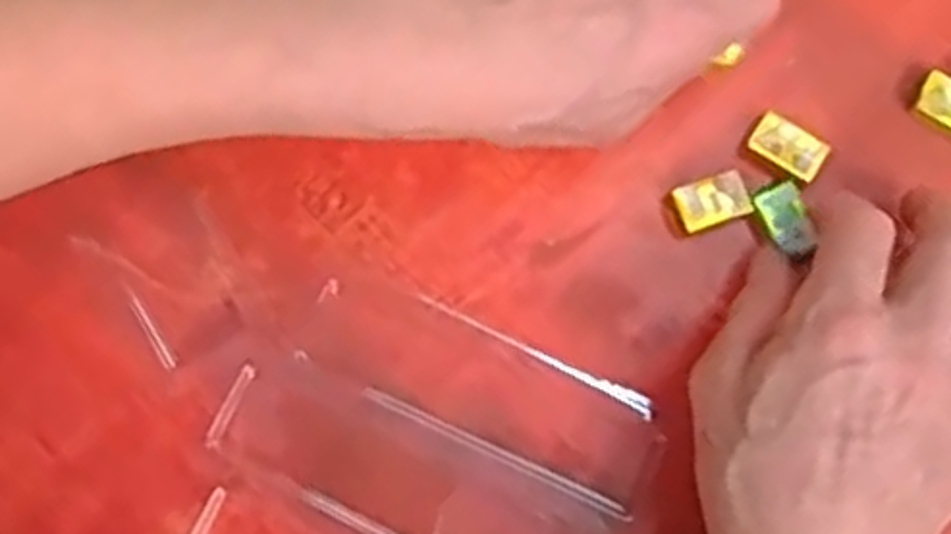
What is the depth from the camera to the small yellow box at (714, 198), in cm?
39.8
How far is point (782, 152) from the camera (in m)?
0.396
